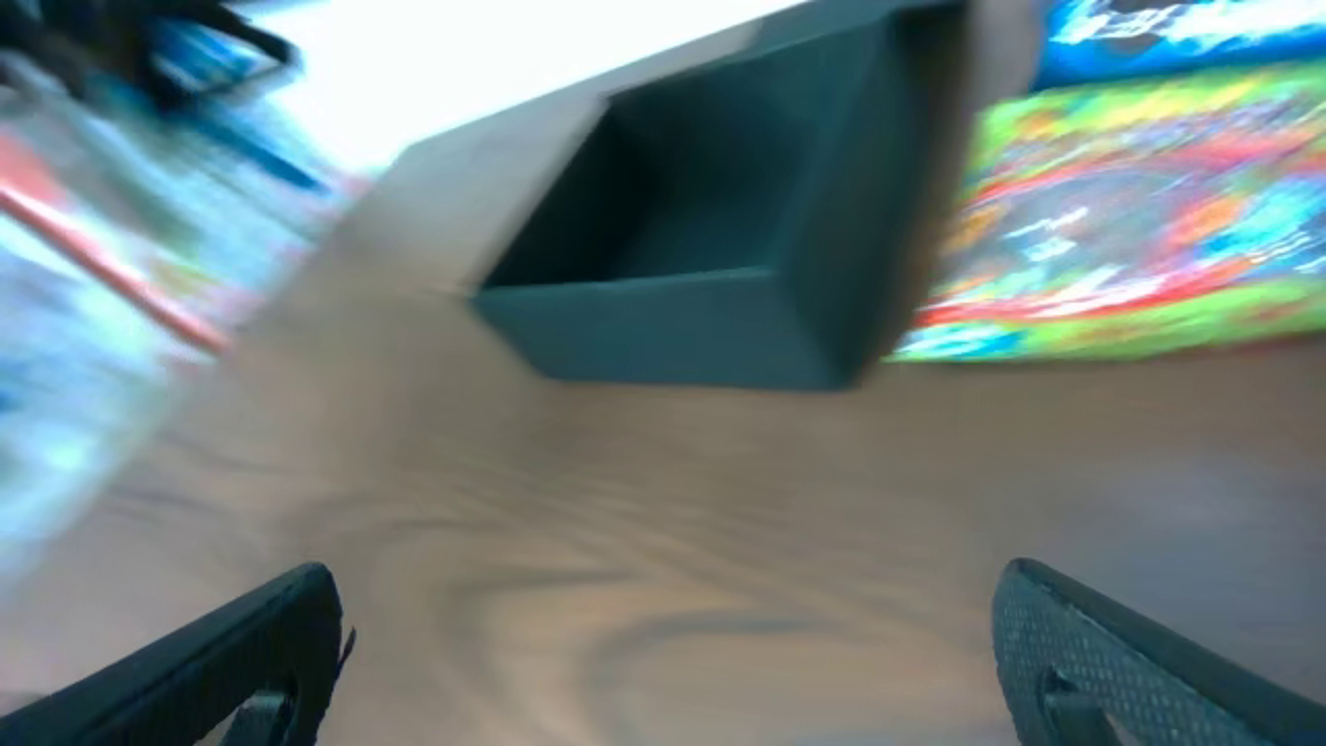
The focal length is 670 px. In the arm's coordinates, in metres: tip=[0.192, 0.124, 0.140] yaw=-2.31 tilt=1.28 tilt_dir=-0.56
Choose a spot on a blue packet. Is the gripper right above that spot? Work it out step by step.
Blue packet: at (1115, 40)
Going straight down, the gripper lands: below the picture
Gap right in the picture ≈ 0.173 m
Gap up in the picture ≈ 0.286 m
Picture right, in the arm's axes = (cos(yaw), sin(yaw)) = (cos(-2.31), sin(-2.31)) = (-0.674, -0.739)
Picture up, in the arm's axes = (-sin(yaw), cos(yaw)) = (0.739, -0.674)
Move = gap right * picture right + gap up * picture up = 0.173 * (-0.674, -0.739) + 0.286 * (0.739, -0.674) = (0.095, -0.321) m
New position = tip + move = (0.192, 0.124) + (0.095, -0.321) = (0.287, -0.197) m
Length of the move = sqrt(0.095^2 + (-0.321)^2) = 0.335 m
Lined up (within 0.02 m)? 0.335 >= 0.02, so no
